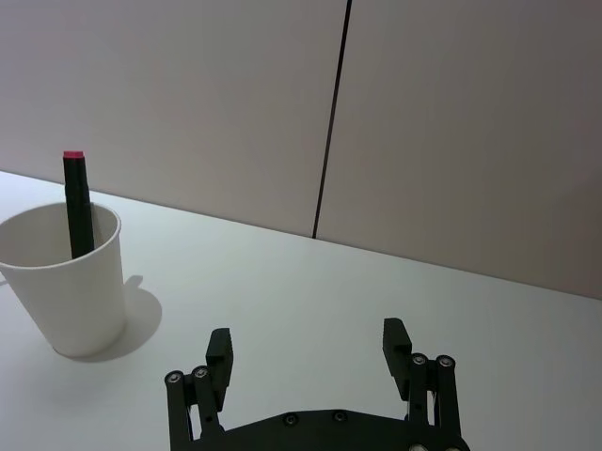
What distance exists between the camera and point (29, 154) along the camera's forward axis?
53.4 cm

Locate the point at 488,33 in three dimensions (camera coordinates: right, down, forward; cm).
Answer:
(16.5, -16.7, 31.7)

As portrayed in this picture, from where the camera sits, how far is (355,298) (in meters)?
0.41

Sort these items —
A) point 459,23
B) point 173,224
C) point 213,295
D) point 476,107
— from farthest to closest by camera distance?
1. point 173,224
2. point 213,295
3. point 476,107
4. point 459,23

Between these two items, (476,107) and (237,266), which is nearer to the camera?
(476,107)

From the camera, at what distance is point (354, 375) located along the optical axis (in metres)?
0.34

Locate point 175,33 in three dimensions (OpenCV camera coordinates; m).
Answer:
(-0.130, -0.204, 0.389)

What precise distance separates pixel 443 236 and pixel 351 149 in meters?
0.15

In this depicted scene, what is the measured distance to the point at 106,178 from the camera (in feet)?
1.72

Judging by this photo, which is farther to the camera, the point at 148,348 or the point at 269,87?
the point at 269,87

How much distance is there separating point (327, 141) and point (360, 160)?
0.139ft

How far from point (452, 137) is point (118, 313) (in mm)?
360

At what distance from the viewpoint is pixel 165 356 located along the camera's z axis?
1.090 ft

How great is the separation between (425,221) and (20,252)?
39.9cm

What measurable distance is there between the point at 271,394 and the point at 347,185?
24.1 centimetres

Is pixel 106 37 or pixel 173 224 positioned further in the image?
pixel 173 224

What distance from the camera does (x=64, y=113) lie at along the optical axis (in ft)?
1.58

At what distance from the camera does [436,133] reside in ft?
1.24

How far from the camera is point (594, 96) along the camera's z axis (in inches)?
12.65

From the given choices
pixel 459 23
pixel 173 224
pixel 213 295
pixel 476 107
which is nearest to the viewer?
pixel 459 23

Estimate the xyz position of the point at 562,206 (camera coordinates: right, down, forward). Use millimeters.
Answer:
(277, -20, 383)

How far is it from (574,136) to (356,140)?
0.20 metres

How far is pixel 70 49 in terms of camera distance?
43.0 centimetres
